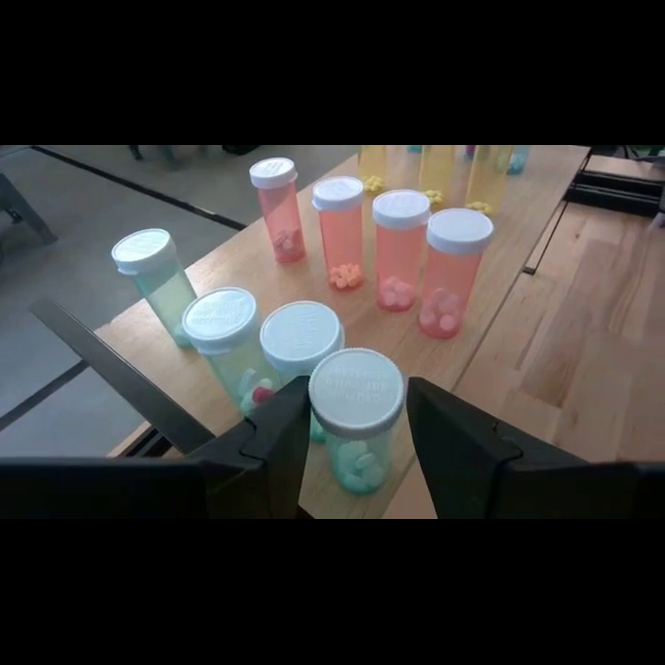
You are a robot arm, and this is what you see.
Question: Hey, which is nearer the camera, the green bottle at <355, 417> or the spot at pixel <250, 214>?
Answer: The green bottle at <355, 417> is closer to the camera.

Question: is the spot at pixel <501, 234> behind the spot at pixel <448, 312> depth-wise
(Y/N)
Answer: Y

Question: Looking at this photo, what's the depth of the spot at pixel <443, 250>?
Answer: It's about 13.9 cm away.

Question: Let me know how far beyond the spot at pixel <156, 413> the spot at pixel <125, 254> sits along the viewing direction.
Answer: Just about 2.5 cm.

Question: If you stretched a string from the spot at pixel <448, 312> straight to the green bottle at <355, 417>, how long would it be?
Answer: My estimate is 9.9 cm.

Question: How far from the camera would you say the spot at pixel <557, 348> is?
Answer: Estimated at 33.8 cm.

